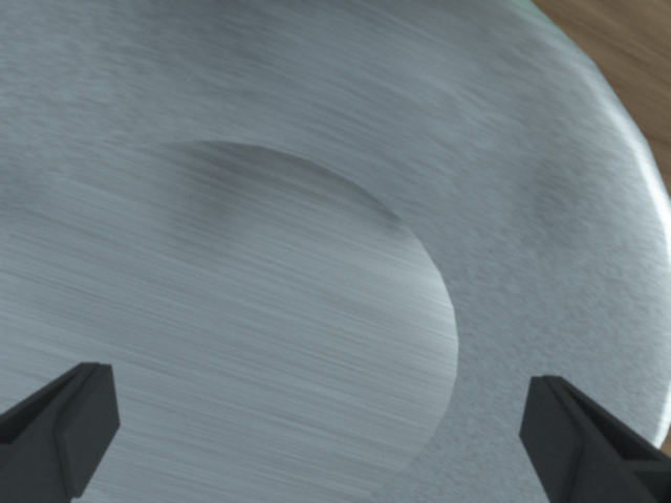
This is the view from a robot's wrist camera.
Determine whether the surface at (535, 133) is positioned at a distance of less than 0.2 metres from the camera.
yes
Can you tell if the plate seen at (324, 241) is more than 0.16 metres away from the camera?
no
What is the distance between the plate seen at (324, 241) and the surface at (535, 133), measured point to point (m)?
0.051 metres
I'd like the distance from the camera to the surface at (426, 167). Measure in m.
0.111 metres
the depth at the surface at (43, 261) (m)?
0.125 metres
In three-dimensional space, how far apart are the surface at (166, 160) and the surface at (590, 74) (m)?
0.084 metres
